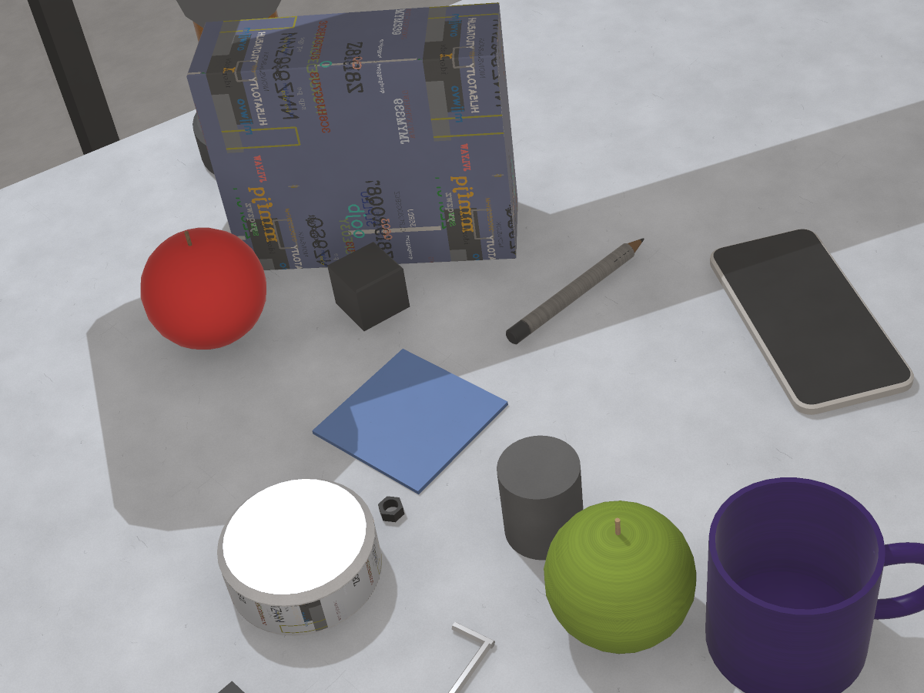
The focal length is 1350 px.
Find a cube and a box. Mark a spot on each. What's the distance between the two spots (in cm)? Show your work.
Cube: at (369, 286), depth ~ 85.6 cm
Box: at (361, 134), depth ~ 84.8 cm
Gap in the image plane ~ 9.5 cm
Depth gap = 85.6 - 84.8 = 0.8 cm
Distance = sqrt(gap in the image plane**2 + depth gap**2) = sqrt(9.5**2 + 0.8**2) = 9.5 cm
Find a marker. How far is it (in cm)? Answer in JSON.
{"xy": [571, 292], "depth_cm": 86.9}
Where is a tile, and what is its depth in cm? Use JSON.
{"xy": [410, 420], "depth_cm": 81.2}
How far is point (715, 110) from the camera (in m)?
1.01
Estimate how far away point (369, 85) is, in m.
0.82
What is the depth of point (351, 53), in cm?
82.2
